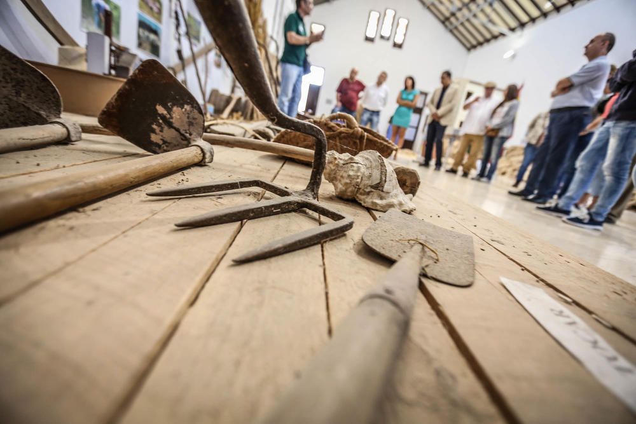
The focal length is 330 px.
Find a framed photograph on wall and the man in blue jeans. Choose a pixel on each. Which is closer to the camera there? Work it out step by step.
Framed photograph on wall: pixel (148, 35), depth ~ 382.7 cm
Man in blue jeans: pixel (568, 120), depth ~ 305.5 cm
Compare the depths: 305.5 < 382.7
Closer to the camera: man in blue jeans
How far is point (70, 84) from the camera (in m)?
2.407
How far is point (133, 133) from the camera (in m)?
1.414
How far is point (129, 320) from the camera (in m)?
0.749
